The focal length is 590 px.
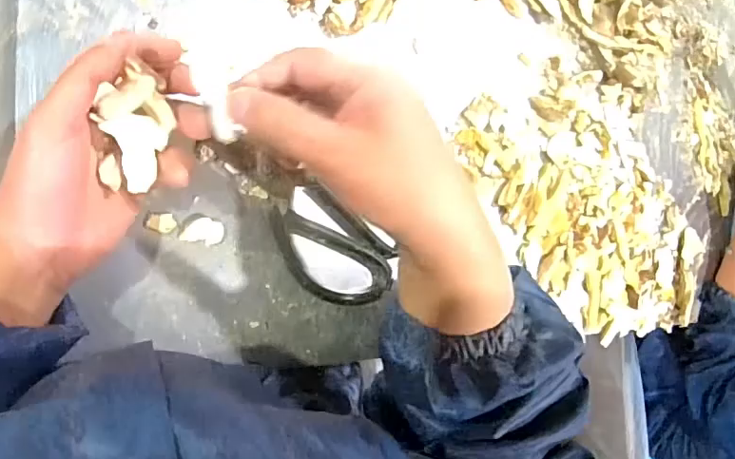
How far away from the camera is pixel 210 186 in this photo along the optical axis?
36.2 centimetres

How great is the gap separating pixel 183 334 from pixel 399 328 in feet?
0.456

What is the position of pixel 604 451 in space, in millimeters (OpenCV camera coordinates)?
(365, 315, 786)

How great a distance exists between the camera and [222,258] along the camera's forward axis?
36.8 cm

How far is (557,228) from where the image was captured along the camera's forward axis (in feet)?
1.617

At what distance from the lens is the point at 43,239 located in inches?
9.85

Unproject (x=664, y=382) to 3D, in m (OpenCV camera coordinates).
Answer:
(0.445, 0.202, 0.766)

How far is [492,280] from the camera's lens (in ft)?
0.955

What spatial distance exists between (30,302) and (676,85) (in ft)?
2.186

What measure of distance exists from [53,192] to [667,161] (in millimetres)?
592

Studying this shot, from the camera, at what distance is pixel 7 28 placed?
0.298 m

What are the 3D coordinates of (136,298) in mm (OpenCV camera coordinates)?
(-143, 39, 342)

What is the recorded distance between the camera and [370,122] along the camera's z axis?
26.2 centimetres

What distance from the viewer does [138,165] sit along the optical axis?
0.983 feet

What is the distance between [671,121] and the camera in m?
0.600
